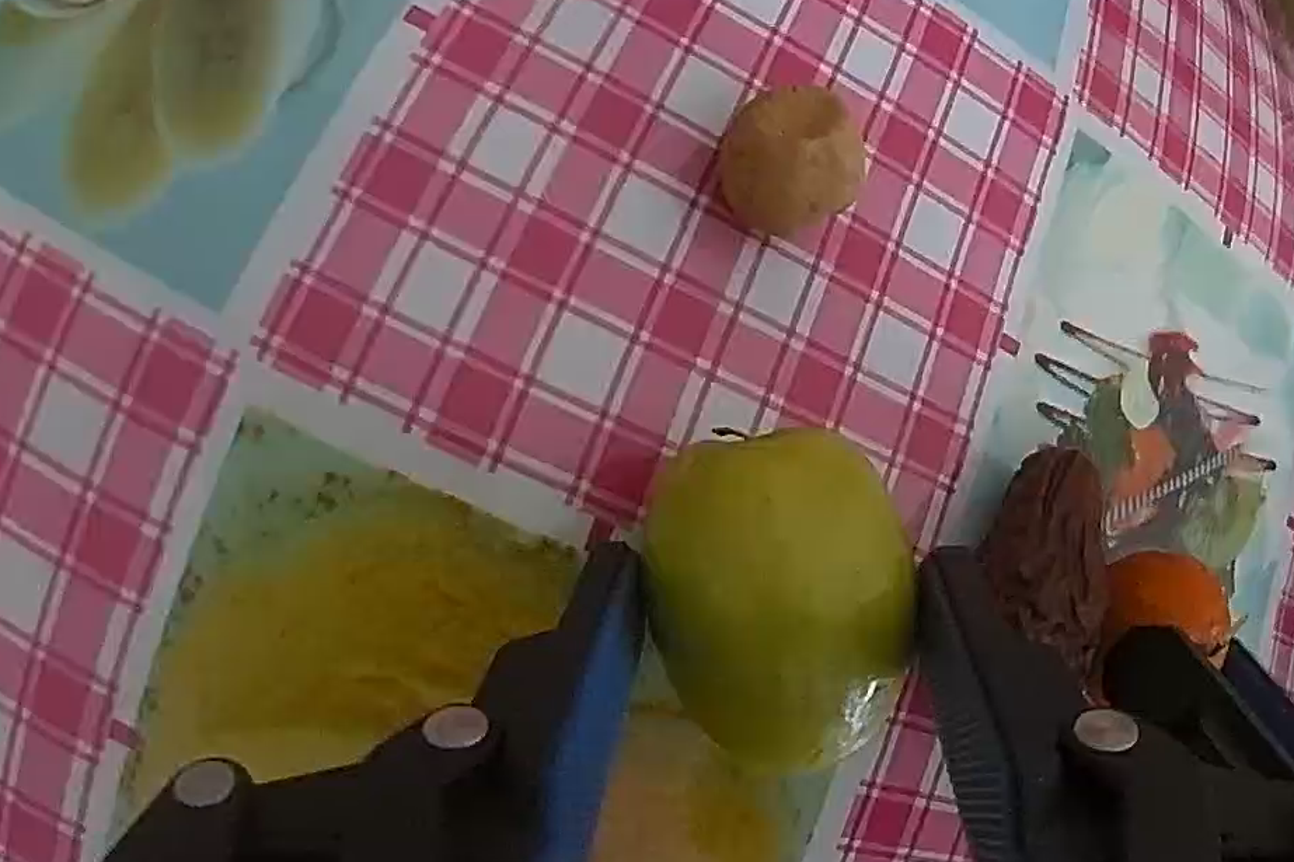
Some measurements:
With the photo rotated by two full turns, is the dark wrinkled fruit at (1039, 550) to the right or left of the small brown fruit at (791, 157)?
A: right
B: left
Answer: A
To move the dark wrinkled fruit at (1039, 550) closer to the middle of the picture, which way would it have to go, right or left?
A: left
B: right
Answer: A
In a y-up frame laid over the photo, is the y component of the offset vector from the small brown fruit at (791, 157) toward the dark wrinkled fruit at (1039, 550) negative or positive?
A: negative
B: positive
Answer: A
